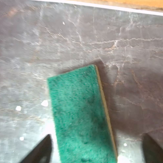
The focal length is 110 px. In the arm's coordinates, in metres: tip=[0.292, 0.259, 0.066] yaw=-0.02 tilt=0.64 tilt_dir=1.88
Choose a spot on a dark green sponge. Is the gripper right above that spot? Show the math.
Dark green sponge: pixel (83, 119)
Going straight down, the gripper lands at: (102, 127)
Gap right in the picture: about -0.024 m
Gap up in the picture: about 0.009 m
Picture right, in the arm's axes = (cos(yaw), sin(yaw)) = (cos(-0.02), sin(-0.02)) = (1.000, -0.020)
Picture up, in the arm's axes = (-sin(yaw), cos(yaw)) = (0.020, 1.000)
Move = gap right * picture right + gap up * picture up = -0.024 * (1.000, -0.020) + 0.009 * (0.020, 1.000) = (-0.024, 0.009) m
Goal = tip + move = (0.292, 0.259) + (-0.024, 0.009) = (0.268, 0.268) m
Distance to move = sqrt((-0.024)^2 + 0.009^2) = 0.026 m
Lined up (within 0.02 m)? 0.026 >= 0.02, so no
